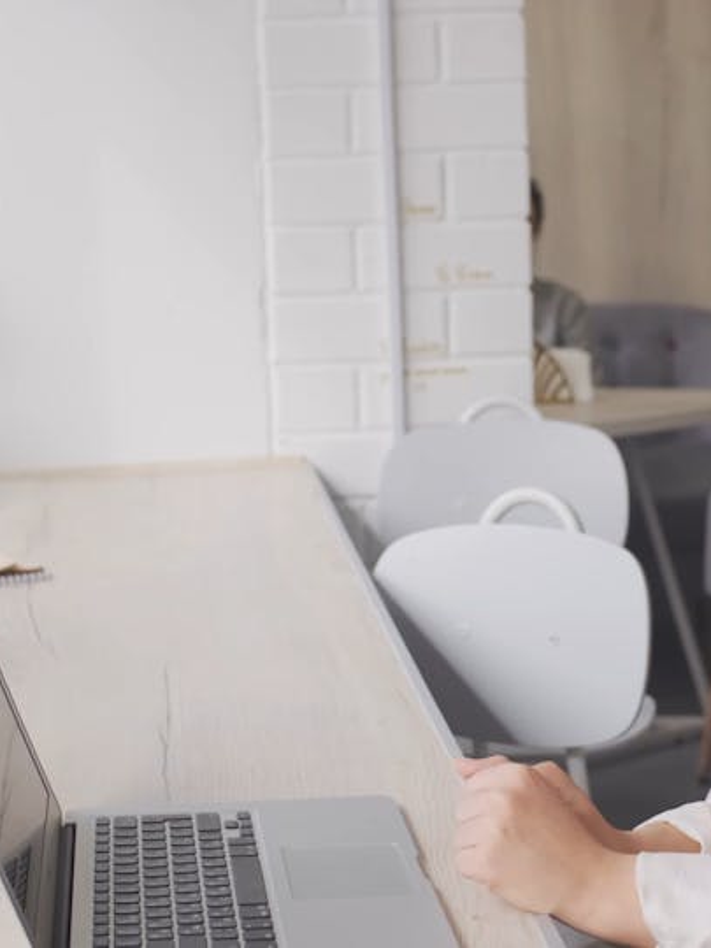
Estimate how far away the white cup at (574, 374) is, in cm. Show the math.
Edges: (563, 347), (589, 402)
Actual size ≈ 13.1 cm
Apparent size = √((589 − 563)² + (402 − 347)²) = 61 px
Focal length ≈ 1980 px
Depth = focal length × actual size / apparent size = 1980 × 13.1 / 61 = 425.2 cm
